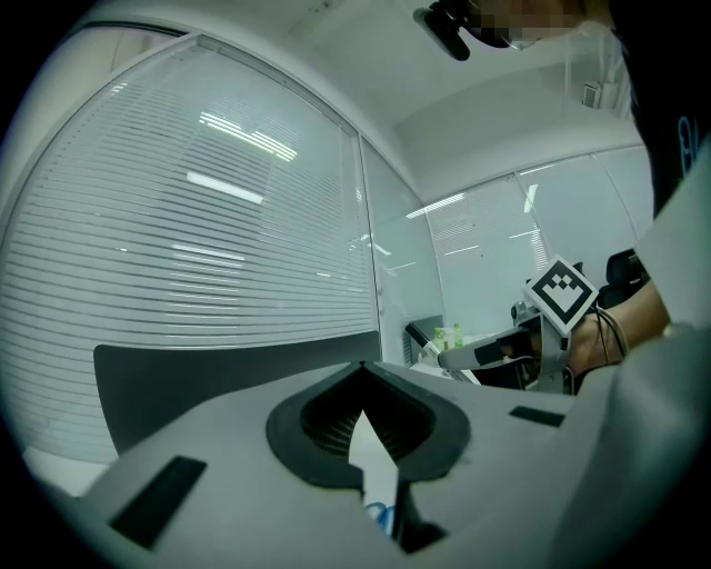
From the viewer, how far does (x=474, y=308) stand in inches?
58.95

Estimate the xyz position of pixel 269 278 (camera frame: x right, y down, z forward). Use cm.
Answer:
(-23.2, -0.4, 40.6)

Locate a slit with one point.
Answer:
(361, 391)

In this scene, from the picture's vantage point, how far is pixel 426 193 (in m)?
1.860

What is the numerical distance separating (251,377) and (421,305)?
43.47 inches

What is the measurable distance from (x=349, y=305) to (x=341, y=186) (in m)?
0.556

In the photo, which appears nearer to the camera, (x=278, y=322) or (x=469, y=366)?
(x=469, y=366)

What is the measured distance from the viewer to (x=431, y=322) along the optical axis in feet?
3.863

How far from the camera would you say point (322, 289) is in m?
0.534

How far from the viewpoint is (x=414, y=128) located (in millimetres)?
1937

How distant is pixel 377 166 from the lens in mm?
1125

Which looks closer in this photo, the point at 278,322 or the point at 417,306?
the point at 278,322

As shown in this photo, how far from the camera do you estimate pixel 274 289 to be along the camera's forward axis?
0.411 metres

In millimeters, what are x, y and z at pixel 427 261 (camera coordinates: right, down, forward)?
(632, -167, 1475)

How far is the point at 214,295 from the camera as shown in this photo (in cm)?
29.7

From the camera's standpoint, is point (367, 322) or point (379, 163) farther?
point (379, 163)

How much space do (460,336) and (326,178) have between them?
1123 mm

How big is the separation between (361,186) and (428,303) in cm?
98.7
